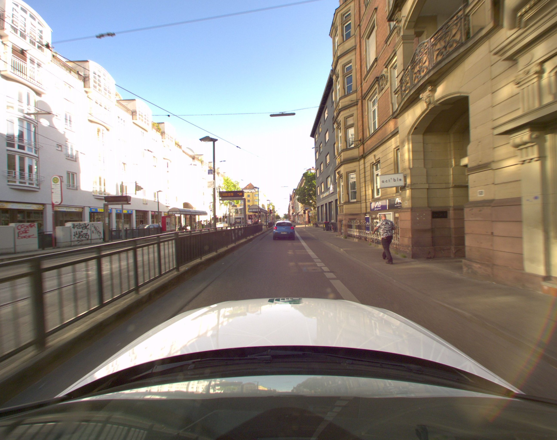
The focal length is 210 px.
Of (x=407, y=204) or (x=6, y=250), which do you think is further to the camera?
(x=6, y=250)

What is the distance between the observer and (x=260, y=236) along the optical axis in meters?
16.7

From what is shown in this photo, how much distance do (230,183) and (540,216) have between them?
57.2 metres

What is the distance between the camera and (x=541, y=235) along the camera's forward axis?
3787 mm

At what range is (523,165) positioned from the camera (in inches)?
156

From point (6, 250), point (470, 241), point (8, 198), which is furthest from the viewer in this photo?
point (8, 198)

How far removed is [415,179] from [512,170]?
346cm

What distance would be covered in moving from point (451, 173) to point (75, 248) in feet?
57.4

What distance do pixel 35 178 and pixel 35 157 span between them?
1.73 meters

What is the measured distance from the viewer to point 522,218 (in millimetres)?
4020

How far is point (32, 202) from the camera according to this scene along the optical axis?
16.7 m

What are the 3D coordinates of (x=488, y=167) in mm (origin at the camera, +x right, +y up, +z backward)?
(4663, 1142, -4724)

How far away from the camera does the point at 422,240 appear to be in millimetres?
7620

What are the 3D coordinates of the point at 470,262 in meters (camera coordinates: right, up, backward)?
(4.67, -1.07, -5.17)

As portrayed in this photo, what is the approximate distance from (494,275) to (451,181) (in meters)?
4.38

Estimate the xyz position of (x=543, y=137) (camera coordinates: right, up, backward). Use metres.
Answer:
(4.71, 1.45, -3.76)

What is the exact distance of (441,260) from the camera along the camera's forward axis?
7354 mm

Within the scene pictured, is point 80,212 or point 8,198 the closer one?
point 8,198

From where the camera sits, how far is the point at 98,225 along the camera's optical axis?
13.8 meters

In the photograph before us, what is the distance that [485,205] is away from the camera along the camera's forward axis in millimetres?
4800

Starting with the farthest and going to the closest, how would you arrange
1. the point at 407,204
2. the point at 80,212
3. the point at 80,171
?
the point at 80,212
the point at 80,171
the point at 407,204

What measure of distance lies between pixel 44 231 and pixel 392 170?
60.8ft

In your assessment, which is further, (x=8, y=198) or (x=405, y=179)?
(x=8, y=198)
